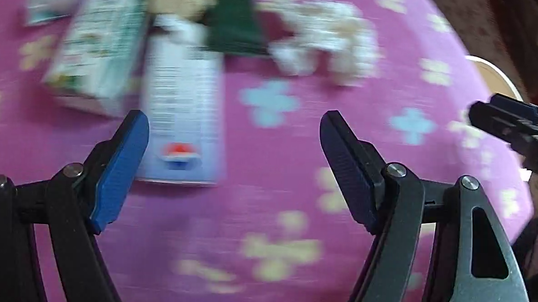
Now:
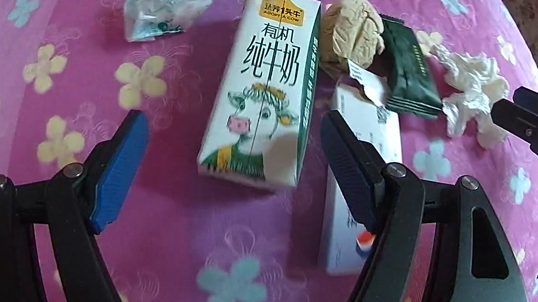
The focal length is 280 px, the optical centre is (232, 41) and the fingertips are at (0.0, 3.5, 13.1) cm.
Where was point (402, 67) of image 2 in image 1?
[218, 17]
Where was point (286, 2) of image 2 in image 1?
out of view
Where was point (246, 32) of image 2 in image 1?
[87, 4]
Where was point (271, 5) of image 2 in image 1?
out of view
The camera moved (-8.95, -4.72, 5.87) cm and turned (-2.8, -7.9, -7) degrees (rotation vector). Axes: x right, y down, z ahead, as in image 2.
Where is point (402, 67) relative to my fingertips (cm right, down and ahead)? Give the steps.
In image 1: (218, 17)
Lens distortion: too large to triangulate
Depth by eye ≈ 16.3 cm
Right of the camera ≈ 11.5 cm
Down from the camera ≈ 1.7 cm
Offset = (right, down, depth) - fingertips = (11.5, 1.7, 16.3) - (0.0, 3.5, 13.1) = (11.5, -1.8, 3.2) cm
Would the fingertips close on that exact spot? no
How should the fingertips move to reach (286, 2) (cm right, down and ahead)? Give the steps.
In image 1: out of view, so can't triangulate
Depth by eye ≈ 17.2 cm
Right of the camera = (x - centre x) × depth / focal length = (286 - 232) × 17.2 / 280 = 3.3 cm
Down from the camera = (y - centre y) × depth / focal length = (2 - 41) × 17.2 / 280 = -2.4 cm
Offset = (right, down, depth) - fingertips = (3.3, -2.4, 17.2) - (0.0, 3.5, 13.1) = (3.3, -5.9, 4.1) cm
Would the fingertips close on that exact spot? no
